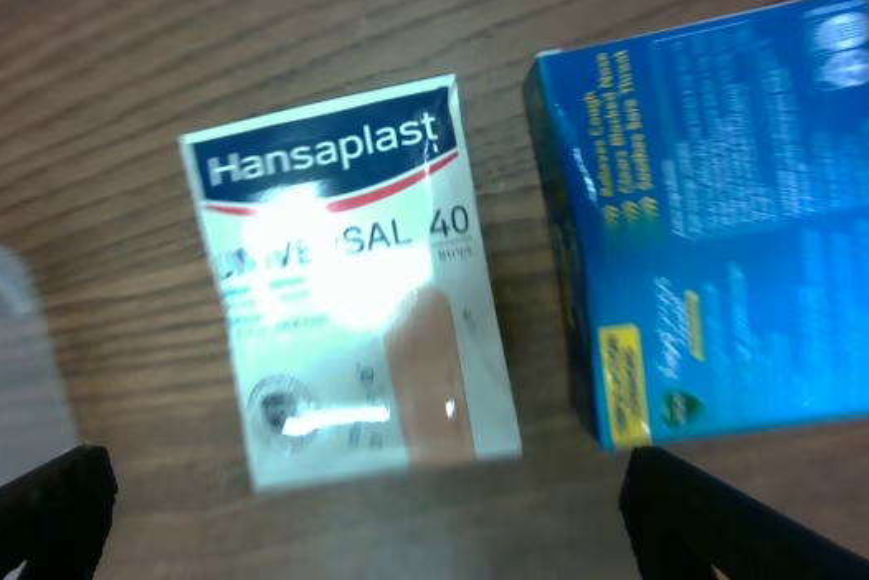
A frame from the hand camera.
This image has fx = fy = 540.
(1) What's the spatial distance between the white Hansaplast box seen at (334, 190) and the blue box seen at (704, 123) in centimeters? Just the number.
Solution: 9.9
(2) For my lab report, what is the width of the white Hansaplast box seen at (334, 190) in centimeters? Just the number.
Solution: 7.3
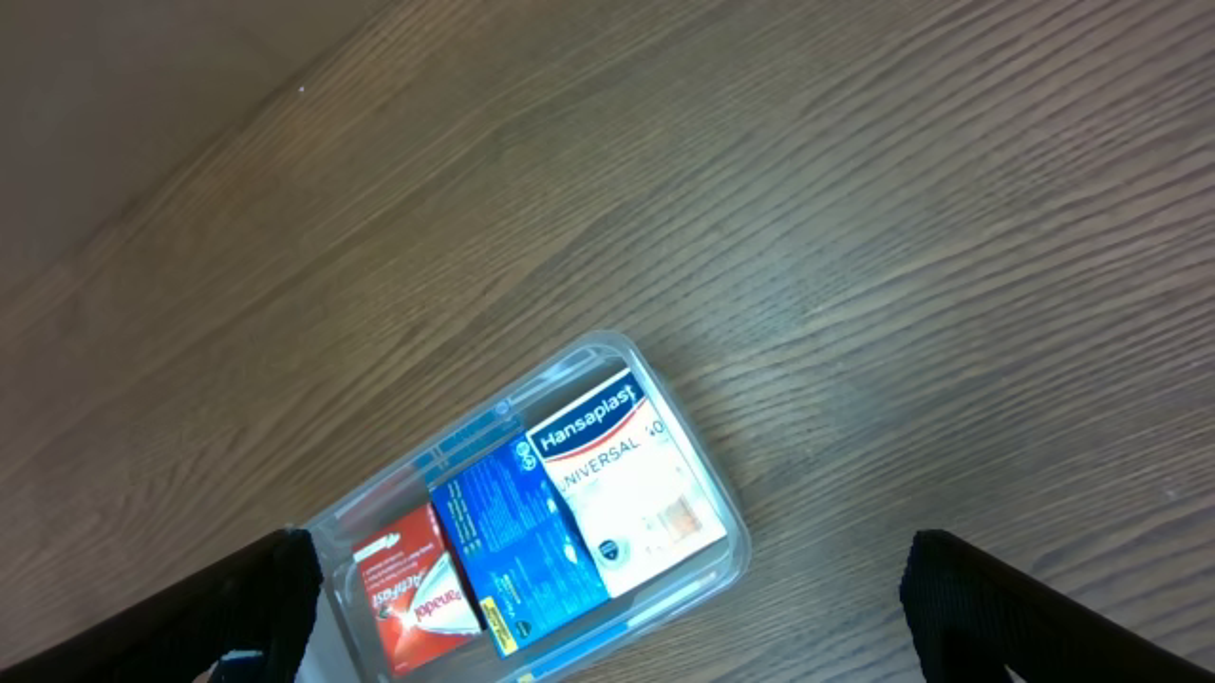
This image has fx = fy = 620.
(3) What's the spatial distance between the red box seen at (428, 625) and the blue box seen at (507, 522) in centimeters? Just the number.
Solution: 8.8
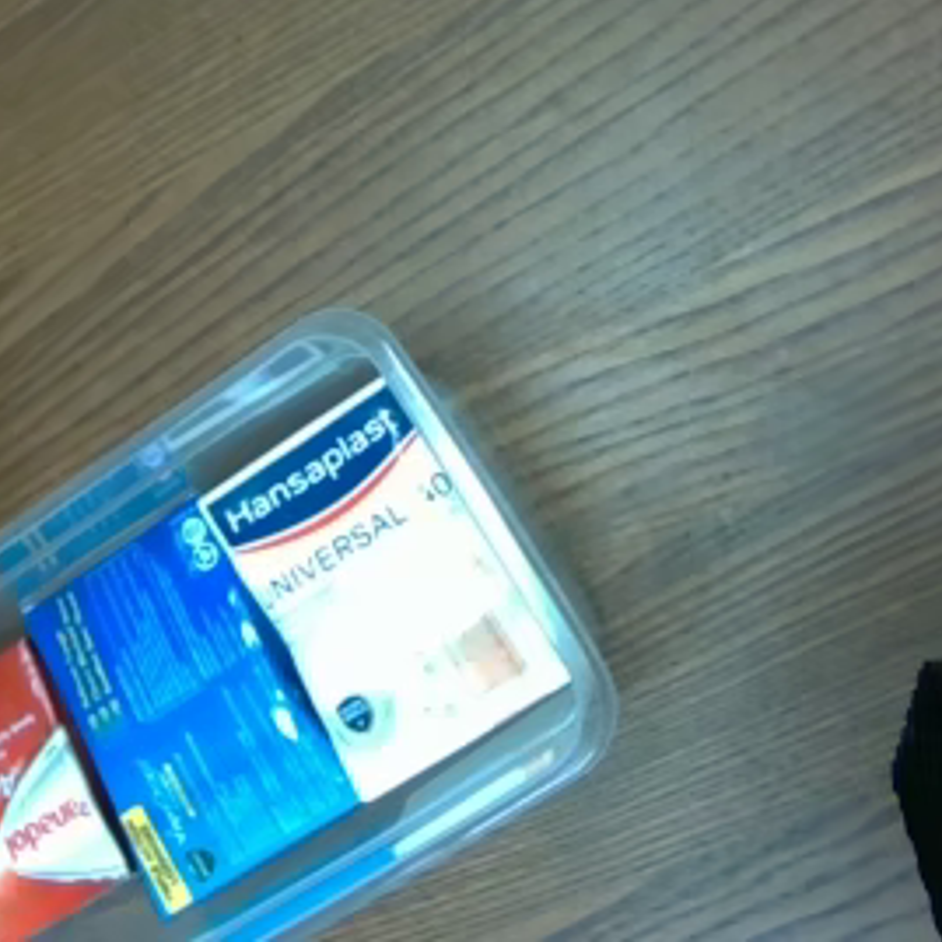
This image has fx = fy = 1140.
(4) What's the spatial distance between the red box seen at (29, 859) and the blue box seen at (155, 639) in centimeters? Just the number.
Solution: 9.0
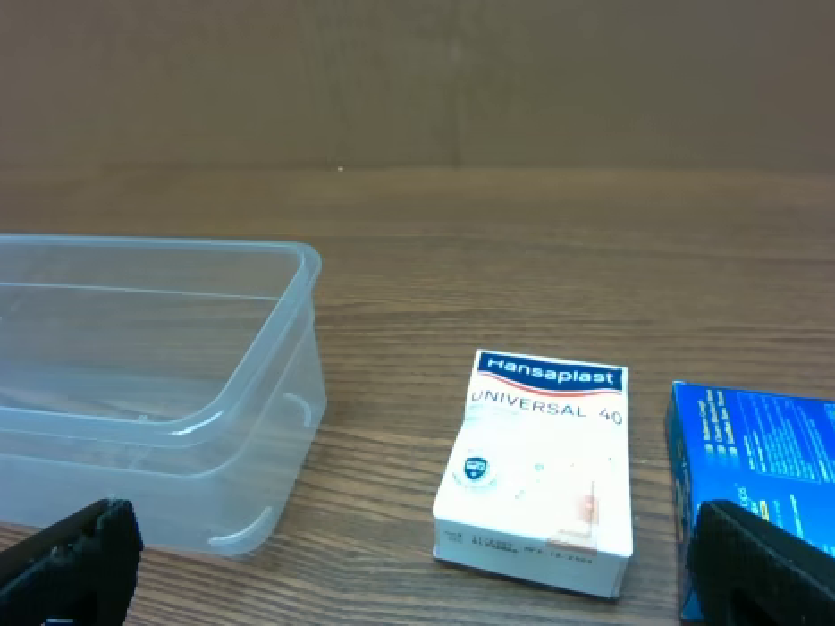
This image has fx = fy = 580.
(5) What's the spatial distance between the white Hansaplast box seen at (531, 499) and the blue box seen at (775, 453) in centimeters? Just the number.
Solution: 11.2
